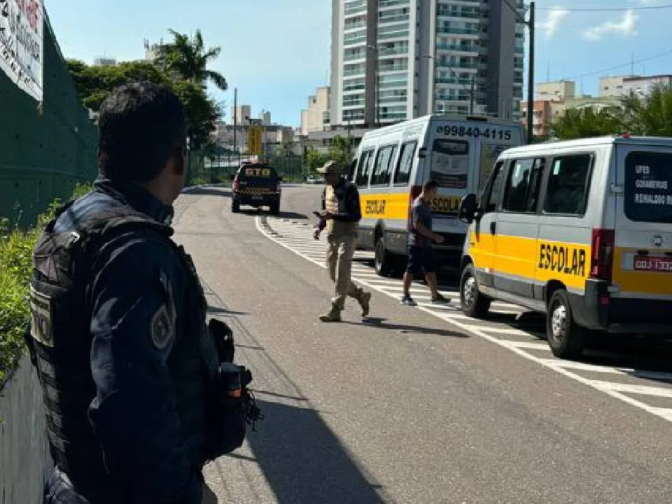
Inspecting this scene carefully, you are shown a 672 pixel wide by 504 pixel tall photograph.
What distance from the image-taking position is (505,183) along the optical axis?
1264cm

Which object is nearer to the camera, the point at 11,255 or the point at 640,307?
the point at 11,255

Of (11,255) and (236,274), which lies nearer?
(11,255)

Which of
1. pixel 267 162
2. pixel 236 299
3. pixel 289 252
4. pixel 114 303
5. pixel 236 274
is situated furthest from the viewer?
pixel 267 162

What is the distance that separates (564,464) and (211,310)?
7.36 m

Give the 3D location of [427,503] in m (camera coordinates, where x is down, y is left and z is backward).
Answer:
(1.39, -0.50, -5.83)

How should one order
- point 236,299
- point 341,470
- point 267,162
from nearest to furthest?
point 341,470 → point 236,299 → point 267,162

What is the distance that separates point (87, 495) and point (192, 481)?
28 centimetres

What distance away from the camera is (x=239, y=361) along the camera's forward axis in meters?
9.92

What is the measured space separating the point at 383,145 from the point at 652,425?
42.0 feet

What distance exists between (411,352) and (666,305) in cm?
252

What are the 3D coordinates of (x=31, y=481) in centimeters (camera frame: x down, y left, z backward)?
(99, 131, -449)

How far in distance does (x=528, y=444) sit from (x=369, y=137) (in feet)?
49.2

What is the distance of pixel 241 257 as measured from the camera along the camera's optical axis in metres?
22.2

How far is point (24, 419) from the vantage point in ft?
14.4

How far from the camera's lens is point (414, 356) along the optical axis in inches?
416

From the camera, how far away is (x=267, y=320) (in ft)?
41.9

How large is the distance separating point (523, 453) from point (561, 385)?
2593mm

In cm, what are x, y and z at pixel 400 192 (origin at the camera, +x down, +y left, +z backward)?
(-104, -111, -1838)

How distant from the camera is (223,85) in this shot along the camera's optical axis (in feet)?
249

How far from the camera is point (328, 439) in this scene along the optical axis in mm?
7163

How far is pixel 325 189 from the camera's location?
45.8ft

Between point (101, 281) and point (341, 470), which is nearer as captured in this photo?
point (101, 281)
